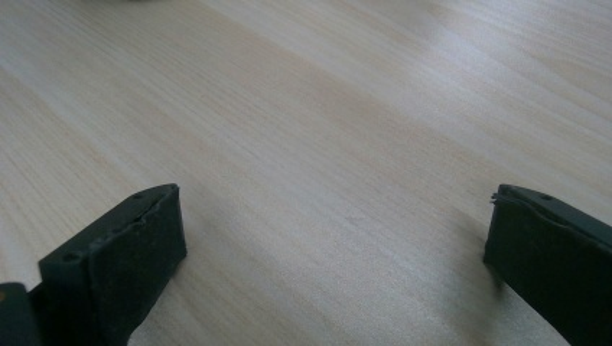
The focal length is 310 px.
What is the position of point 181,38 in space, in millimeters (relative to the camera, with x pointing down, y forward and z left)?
(-63, 145, 57)

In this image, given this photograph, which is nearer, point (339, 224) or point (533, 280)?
point (533, 280)

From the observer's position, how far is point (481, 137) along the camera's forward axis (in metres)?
0.127

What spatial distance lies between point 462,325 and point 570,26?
0.152 meters

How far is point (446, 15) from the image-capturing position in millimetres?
155

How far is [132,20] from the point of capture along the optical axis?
14.9cm

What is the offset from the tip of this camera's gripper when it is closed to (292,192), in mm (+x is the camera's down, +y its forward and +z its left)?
(-1, 3, 14)

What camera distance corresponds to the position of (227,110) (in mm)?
129

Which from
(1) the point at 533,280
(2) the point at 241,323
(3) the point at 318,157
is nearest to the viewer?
(1) the point at 533,280

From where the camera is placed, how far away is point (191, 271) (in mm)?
102

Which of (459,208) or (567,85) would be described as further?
(567,85)

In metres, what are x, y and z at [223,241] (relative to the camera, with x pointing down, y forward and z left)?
(0.023, 0.107, 0.028)

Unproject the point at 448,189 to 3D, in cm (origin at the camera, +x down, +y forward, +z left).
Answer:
(0.6, 11.7, -5.4)

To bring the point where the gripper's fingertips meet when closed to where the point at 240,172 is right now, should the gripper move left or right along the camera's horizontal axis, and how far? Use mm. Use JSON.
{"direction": "left", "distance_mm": 33}

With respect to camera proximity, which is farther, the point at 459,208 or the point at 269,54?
the point at 269,54

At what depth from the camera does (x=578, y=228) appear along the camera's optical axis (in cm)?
6.4

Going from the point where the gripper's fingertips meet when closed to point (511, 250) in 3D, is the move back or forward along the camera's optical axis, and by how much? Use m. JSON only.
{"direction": "back", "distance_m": 0.032}

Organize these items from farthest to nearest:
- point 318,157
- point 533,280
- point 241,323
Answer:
point 318,157 > point 241,323 > point 533,280

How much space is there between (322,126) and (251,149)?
0.030 meters

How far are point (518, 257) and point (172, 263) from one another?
3.49 inches

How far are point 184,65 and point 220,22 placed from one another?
0.100ft

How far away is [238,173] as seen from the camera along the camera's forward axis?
11.8 centimetres

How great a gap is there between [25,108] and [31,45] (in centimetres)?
3.5

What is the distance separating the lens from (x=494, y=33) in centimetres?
15.1

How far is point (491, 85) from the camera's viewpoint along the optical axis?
0.136 metres

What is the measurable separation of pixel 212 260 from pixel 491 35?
0.531 feet

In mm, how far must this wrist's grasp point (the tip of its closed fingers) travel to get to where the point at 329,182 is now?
7
